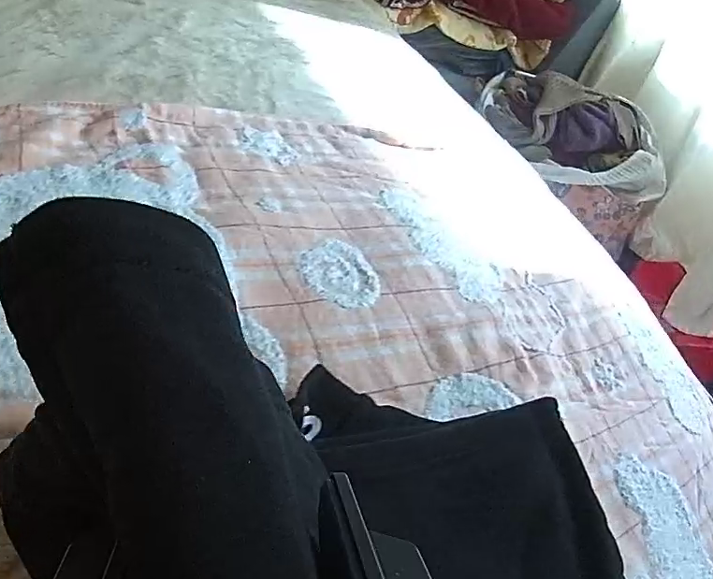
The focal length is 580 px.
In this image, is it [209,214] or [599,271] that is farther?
[599,271]

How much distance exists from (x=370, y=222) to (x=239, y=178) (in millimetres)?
112

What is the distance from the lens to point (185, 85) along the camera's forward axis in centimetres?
54.4

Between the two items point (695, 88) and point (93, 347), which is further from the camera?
point (695, 88)

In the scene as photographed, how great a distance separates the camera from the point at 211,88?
1.830ft

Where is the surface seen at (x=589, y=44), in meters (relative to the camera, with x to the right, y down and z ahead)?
(0.779, -0.794, 1.648)

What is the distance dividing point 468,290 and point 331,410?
20.3 cm

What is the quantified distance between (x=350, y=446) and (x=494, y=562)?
0.098m

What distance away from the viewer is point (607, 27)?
1619 millimetres

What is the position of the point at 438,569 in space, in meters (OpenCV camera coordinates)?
(0.045, 0.133, 0.257)

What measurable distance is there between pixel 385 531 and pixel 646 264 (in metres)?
1.506

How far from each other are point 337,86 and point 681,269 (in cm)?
120.0

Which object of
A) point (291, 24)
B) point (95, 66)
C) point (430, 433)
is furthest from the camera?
point (291, 24)

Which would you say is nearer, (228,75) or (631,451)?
(631,451)

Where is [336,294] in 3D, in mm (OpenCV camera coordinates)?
(-14, 3, 394)

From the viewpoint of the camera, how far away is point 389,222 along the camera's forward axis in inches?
19.23

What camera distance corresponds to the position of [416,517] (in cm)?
27.2

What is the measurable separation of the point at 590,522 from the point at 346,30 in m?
0.813

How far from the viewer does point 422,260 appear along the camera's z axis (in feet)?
1.521

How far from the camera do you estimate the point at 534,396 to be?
0.400 metres

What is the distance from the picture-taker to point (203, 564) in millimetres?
78

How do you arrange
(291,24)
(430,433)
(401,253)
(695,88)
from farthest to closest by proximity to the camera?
1. (695,88)
2. (291,24)
3. (401,253)
4. (430,433)

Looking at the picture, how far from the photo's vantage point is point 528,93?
150.4 cm
